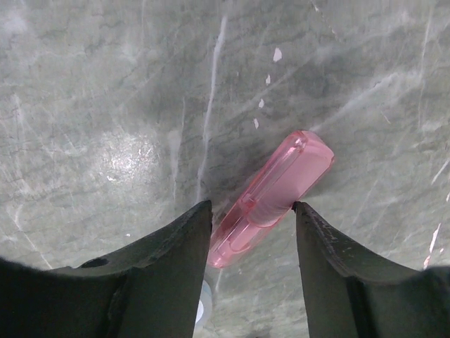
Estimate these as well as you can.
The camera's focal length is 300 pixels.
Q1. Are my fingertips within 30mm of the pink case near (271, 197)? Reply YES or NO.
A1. YES

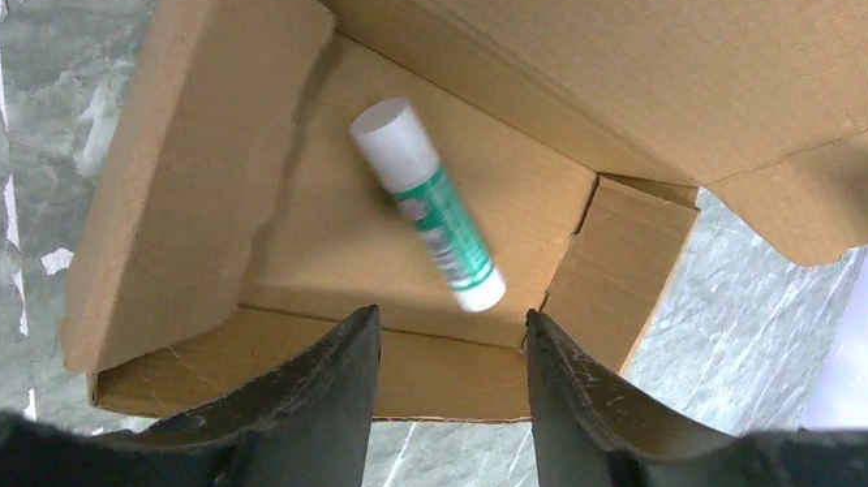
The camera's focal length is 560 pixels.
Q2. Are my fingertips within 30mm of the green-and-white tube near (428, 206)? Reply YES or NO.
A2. NO

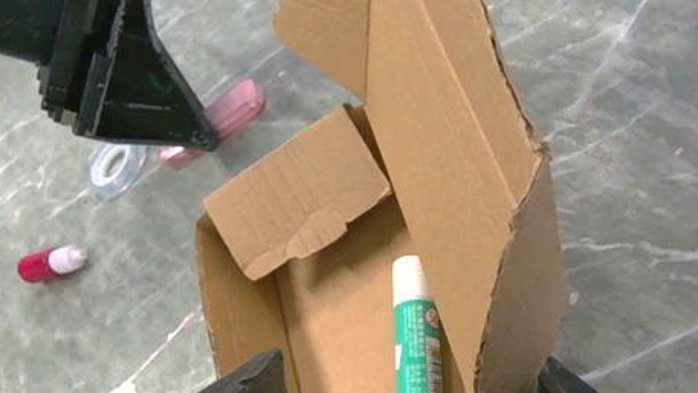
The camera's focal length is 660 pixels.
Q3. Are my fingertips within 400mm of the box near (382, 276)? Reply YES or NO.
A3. YES

